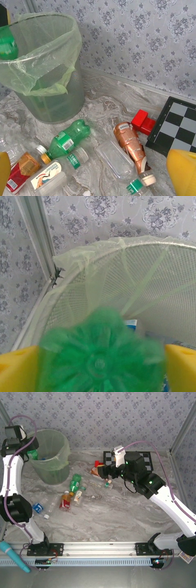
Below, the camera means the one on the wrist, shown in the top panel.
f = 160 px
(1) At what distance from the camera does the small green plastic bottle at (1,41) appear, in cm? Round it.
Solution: The camera is 39 centimeters from the small green plastic bottle at (1,41).
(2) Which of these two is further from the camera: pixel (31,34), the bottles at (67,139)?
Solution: Pixel (31,34), it's more distant.
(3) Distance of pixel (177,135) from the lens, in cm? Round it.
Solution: It's roughly 44 centimeters from the lens.
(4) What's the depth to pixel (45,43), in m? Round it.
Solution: The depth is 0.56 meters.
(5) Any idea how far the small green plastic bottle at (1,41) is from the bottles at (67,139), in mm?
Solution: The distance is about 312 millimeters.
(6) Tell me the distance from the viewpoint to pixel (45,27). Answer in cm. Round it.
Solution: The camera is 52 centimeters from pixel (45,27).
